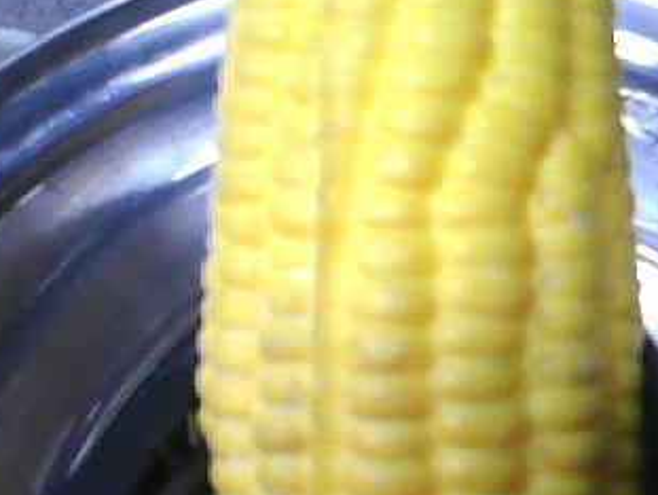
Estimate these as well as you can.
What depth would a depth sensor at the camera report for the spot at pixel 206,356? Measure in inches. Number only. 3.8
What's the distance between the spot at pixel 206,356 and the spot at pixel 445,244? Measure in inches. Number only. 1.0
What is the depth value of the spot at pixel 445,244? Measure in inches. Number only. 3.3
